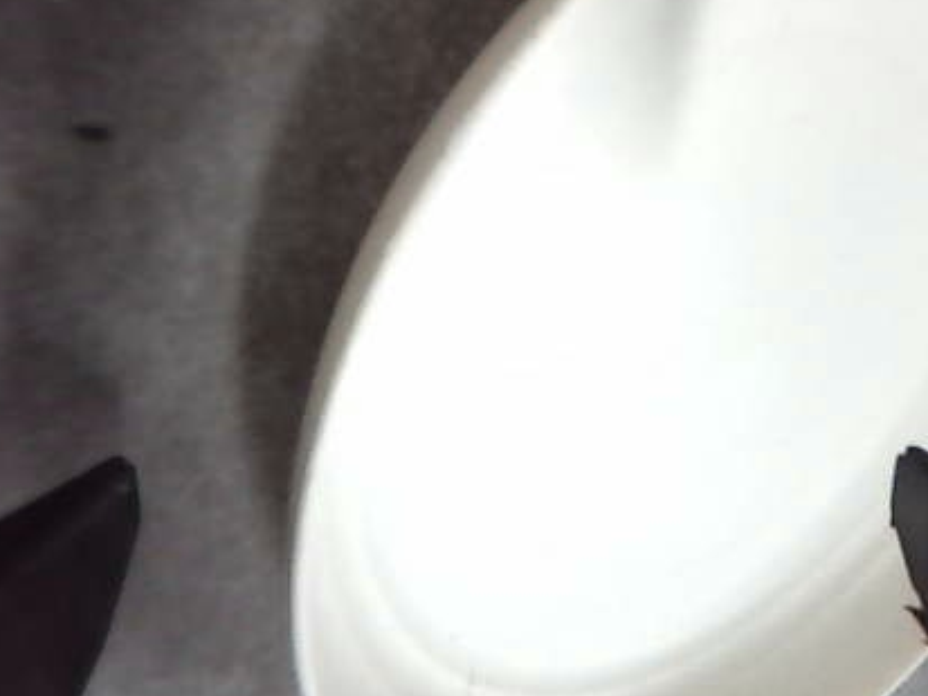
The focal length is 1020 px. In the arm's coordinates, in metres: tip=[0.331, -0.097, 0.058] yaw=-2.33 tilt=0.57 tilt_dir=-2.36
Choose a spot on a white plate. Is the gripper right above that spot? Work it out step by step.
White plate: at (805, 189)
Going straight down, the gripper lands at: (398, 364)
Error right in the image ≈ 0.086 m
Error up in the image ≈ 0.011 m
Image right, in the arm's axes = (cos(yaw), sin(yaw)) = (cos(-2.33), sin(-2.33)) = (-0.688, -0.725)
Image up, in the arm's axes = (-sin(yaw), cos(yaw)) = (0.725, -0.688)
Move = error right × image right + error up × image up = 0.086 × (-0.688, -0.725) + 0.011 × (0.725, -0.688) = (-0.051, -0.070) m
Goal = tip + move = (0.331, -0.097) + (-0.051, -0.070) = (0.280, -0.167) m
Distance to move = √((-0.051)² + (-0.070)²) = 0.087 m
Lined up (within 0.02 m)? 0.087 ≥ 0.02, so no
